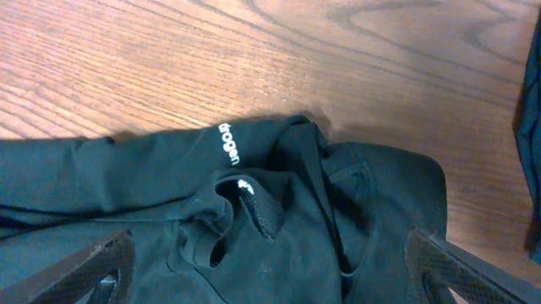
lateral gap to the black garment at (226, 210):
left: 36 mm
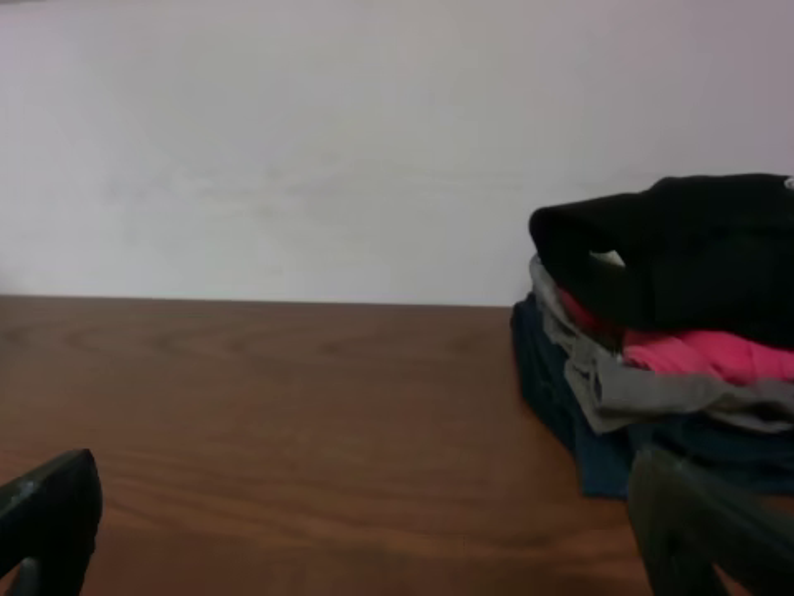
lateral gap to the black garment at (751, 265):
right: 252 mm
